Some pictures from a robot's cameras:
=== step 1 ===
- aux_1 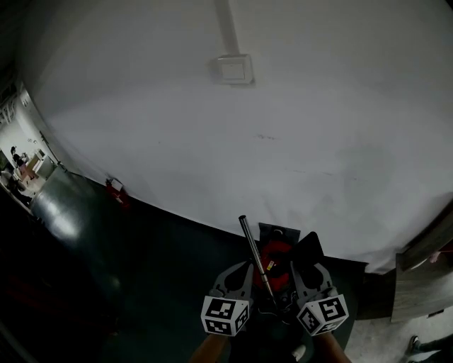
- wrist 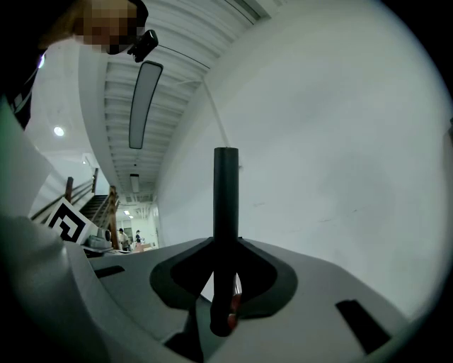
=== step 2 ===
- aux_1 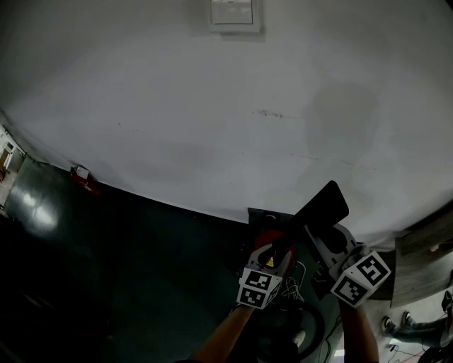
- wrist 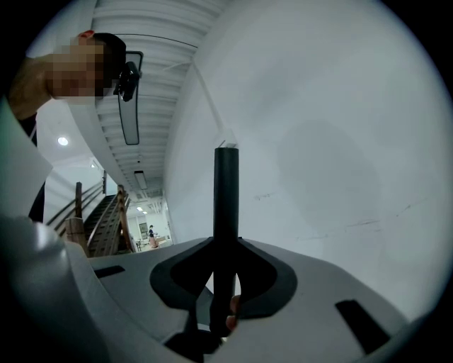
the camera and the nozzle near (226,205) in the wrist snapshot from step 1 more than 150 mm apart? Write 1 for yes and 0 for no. 0
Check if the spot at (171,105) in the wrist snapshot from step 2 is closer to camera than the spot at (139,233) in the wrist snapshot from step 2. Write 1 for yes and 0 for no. 1
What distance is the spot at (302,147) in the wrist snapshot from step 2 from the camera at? 229 mm
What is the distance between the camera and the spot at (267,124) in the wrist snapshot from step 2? 296 mm
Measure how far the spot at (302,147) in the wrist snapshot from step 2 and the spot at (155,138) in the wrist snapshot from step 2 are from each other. 2213 mm
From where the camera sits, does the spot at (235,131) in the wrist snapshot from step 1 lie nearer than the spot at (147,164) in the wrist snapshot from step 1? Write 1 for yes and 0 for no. 1
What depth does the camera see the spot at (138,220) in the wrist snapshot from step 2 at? 4233 mm
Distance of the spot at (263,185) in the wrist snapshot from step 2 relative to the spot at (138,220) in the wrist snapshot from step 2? 6204 mm
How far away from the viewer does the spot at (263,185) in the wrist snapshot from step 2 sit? 337 mm
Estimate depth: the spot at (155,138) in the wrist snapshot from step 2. 1682 mm
